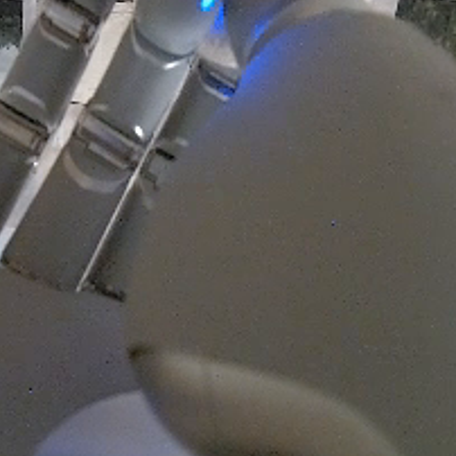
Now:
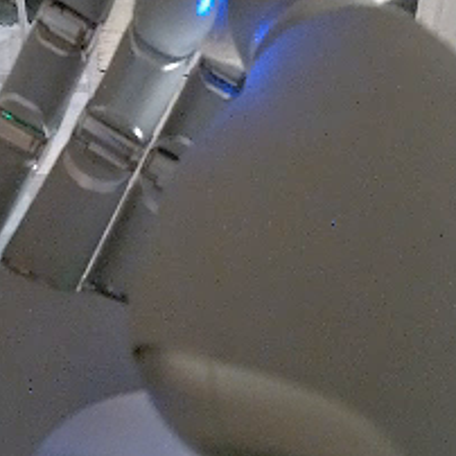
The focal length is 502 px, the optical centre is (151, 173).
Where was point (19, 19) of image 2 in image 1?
out of view
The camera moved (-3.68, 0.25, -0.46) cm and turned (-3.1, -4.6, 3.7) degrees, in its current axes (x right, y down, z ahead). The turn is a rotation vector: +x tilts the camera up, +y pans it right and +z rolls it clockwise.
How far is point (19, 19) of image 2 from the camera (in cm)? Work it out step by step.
Match in image 1: out of view, so can't triangulate
Depth ≈ 60.5 cm
